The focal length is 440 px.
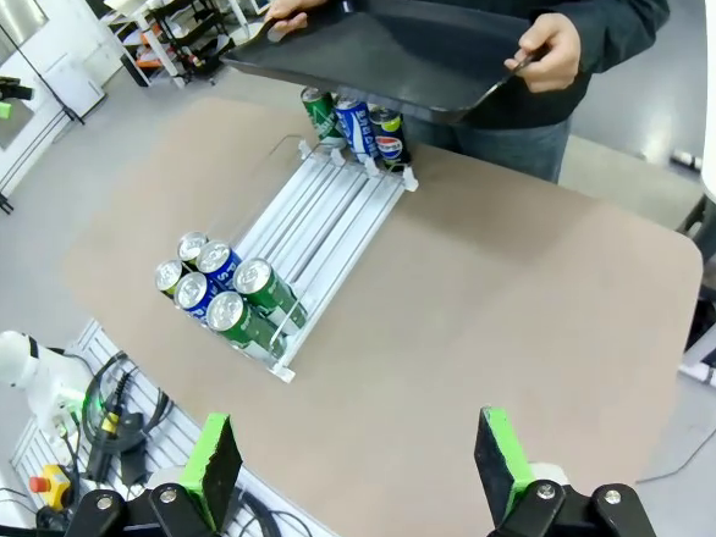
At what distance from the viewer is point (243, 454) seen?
1.854 feet

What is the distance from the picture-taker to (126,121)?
298.0 cm

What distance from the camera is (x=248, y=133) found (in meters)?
0.921

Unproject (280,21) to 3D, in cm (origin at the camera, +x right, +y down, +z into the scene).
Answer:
(-12.4, -39.2, 61.7)

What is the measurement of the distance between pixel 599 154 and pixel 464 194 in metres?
1.440

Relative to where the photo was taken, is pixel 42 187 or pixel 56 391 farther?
pixel 42 187

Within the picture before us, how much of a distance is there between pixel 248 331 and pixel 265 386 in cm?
12.1

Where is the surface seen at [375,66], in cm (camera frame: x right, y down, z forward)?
(2.1, -24.8, 50.4)

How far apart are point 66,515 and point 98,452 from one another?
0.187 m

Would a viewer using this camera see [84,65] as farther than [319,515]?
Yes

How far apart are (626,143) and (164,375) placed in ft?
6.618

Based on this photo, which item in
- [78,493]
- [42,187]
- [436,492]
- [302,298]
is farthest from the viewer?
[42,187]

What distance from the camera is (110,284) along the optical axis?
81.7cm

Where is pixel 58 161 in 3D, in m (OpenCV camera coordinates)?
(-2.588, -0.934, 3.121)

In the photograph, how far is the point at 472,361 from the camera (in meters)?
0.548

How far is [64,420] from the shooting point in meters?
0.794

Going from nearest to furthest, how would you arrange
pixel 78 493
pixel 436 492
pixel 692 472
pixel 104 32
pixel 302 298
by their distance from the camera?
pixel 436 492 → pixel 302 298 → pixel 78 493 → pixel 692 472 → pixel 104 32

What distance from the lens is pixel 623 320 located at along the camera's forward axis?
514mm

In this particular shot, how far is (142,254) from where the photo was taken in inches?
32.69

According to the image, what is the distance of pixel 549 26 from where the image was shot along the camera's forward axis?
15.30 inches

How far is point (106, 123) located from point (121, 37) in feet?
2.425

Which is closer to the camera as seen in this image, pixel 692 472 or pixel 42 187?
pixel 692 472

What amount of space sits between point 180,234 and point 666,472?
157.1 centimetres
